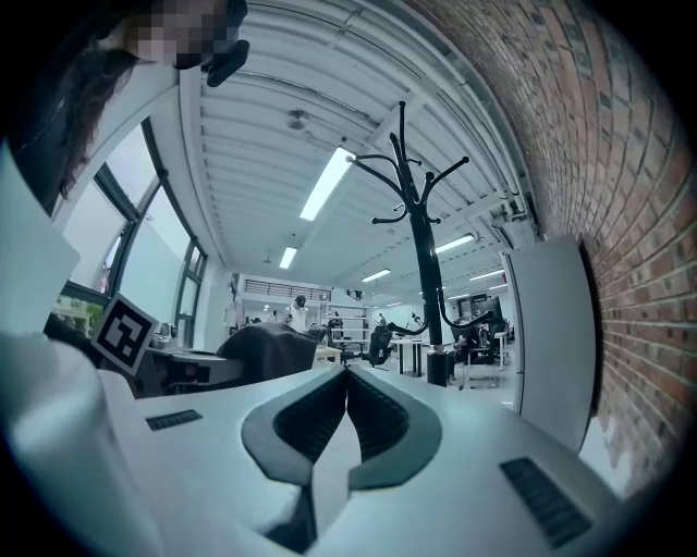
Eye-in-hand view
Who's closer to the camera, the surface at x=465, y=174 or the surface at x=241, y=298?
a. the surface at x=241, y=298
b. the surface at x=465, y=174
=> b
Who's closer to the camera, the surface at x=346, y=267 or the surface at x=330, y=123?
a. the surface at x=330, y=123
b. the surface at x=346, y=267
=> a
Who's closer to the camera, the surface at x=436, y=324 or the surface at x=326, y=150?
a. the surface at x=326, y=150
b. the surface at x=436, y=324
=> b
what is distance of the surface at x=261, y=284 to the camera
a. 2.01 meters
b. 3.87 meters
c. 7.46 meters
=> b
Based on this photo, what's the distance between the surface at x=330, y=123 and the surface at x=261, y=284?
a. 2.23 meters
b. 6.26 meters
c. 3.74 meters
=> c
